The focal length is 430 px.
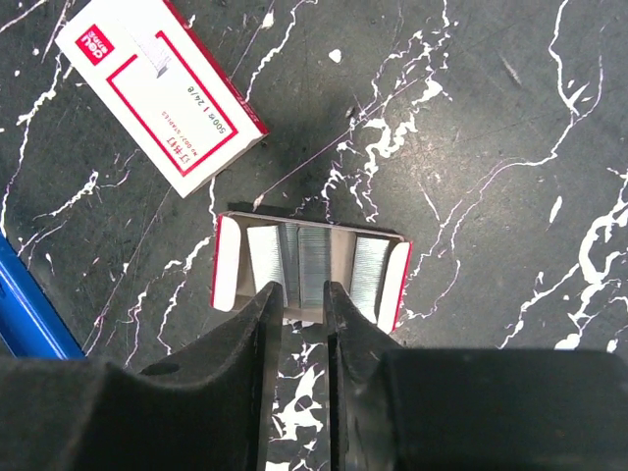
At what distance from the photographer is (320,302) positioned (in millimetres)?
170

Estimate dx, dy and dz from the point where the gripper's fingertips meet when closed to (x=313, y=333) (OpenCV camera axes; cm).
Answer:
(0.5, 2.2, 3.2)

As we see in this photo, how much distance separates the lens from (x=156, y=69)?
147 mm

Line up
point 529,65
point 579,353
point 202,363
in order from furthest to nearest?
point 529,65 > point 202,363 > point 579,353

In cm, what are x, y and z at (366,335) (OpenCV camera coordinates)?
(1.2, 2.2, 9.3)

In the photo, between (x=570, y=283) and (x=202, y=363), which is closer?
(x=202, y=363)

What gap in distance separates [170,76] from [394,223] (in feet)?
0.321

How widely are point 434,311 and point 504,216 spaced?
0.048m

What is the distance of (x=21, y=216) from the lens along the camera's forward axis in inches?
6.88

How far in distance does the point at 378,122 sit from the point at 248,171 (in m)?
0.053

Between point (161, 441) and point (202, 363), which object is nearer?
point (161, 441)

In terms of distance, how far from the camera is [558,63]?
150 millimetres

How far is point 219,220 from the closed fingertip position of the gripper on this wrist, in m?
0.041

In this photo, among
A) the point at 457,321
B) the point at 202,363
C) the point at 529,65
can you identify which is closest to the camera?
the point at 202,363

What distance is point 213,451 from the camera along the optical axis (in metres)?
0.062

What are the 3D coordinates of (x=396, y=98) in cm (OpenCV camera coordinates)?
(3.1, -5.0, 15.6)

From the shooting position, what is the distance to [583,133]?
0.510ft

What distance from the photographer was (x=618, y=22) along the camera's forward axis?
14.6 centimetres

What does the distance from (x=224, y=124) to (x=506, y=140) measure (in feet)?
0.341

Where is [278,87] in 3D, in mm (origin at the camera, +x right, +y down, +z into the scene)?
(-13, -54, 157)

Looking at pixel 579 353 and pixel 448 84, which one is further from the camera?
pixel 448 84

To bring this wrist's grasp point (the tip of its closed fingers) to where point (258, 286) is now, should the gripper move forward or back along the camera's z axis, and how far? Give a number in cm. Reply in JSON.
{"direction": "forward", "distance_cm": 1.9}

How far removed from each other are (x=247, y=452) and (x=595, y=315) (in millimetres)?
156

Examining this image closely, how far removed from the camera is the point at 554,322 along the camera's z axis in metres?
0.174

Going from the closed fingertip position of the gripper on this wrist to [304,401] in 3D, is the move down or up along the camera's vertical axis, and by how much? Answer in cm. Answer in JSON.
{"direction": "down", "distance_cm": 5.5}

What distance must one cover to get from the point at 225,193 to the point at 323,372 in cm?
8.7

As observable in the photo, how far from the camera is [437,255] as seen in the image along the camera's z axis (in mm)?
170
